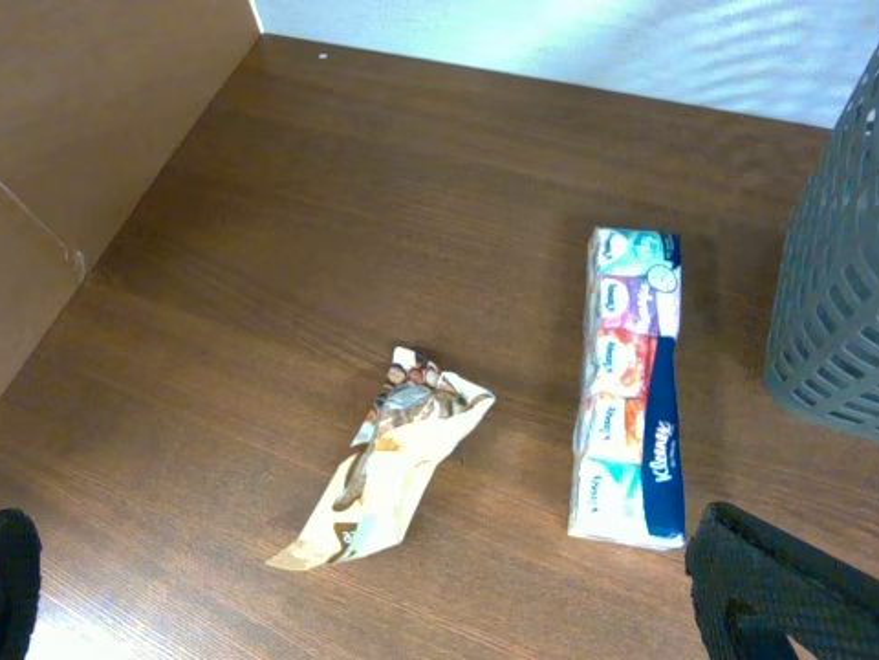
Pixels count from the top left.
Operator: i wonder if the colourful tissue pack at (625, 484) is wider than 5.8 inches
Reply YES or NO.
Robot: NO
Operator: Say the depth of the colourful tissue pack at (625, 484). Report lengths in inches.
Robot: 17.0
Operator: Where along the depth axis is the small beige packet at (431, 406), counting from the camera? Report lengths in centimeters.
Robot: 48.0
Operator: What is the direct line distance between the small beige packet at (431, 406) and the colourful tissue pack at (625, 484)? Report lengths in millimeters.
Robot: 156
